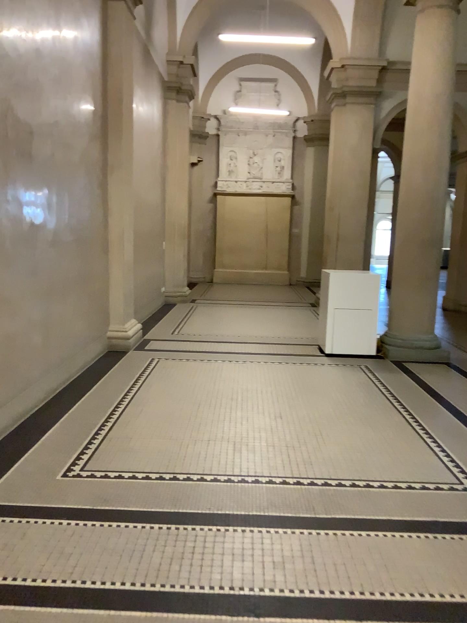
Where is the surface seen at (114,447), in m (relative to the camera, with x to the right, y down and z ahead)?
(-0.78, 0.90, 3.35)

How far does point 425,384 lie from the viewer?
4.94 meters

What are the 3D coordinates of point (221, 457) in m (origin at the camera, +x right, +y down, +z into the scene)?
(-0.08, 0.93, 3.24)

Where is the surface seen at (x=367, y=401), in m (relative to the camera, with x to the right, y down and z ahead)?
(1.15, 0.79, 4.44)

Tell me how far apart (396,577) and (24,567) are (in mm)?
1562

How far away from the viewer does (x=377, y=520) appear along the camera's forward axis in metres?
2.58

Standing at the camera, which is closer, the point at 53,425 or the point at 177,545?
the point at 177,545

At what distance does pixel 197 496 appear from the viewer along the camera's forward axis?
2758 millimetres

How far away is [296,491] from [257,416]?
3.89 ft

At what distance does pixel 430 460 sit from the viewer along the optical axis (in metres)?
3.30

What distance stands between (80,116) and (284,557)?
162 inches

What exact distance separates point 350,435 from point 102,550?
1989mm

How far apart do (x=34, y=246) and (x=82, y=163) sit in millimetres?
1362

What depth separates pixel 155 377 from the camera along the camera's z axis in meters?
4.93

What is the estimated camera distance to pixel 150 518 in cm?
253

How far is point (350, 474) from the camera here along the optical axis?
120 inches

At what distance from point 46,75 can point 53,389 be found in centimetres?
255

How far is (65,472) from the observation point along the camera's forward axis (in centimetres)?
300

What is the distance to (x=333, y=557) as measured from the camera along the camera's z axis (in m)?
2.28
